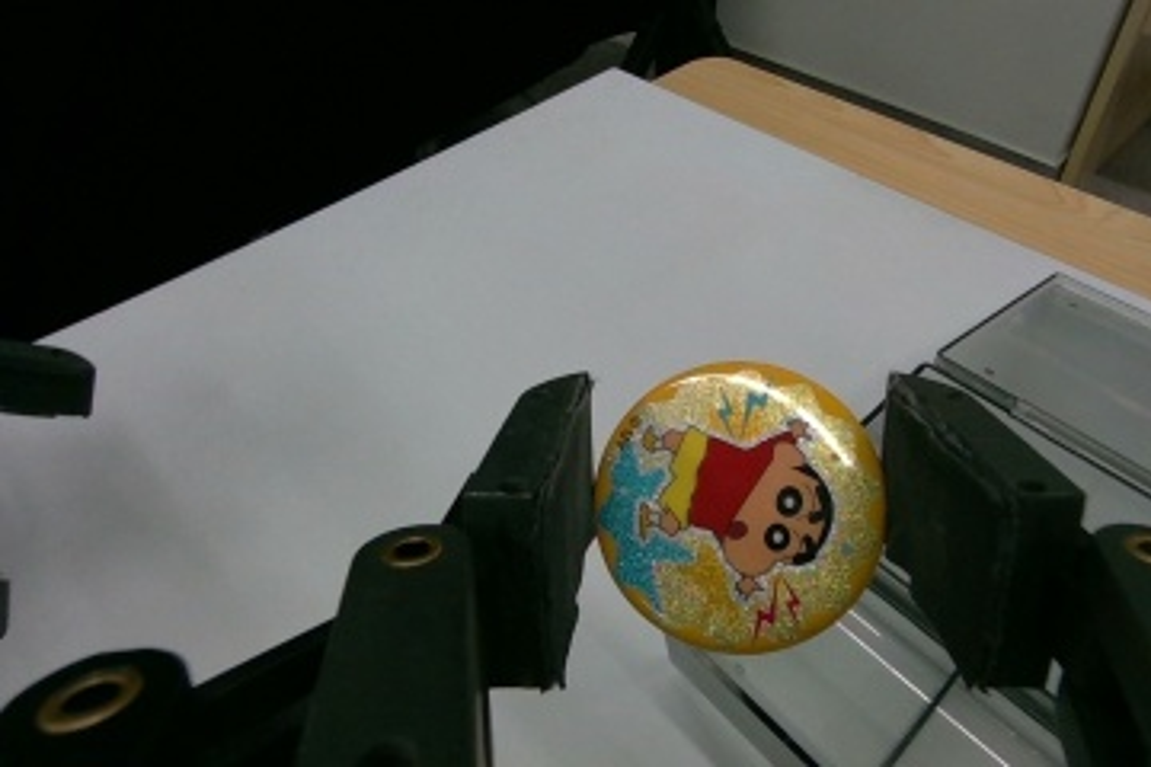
> Can you tell how far the round yellow glitter badge @ (740, 487) is from the camera? Use centimeters.
9.1cm
> need width of the round yellow glitter badge @ (740, 487)
Use centimeters.
3.8cm
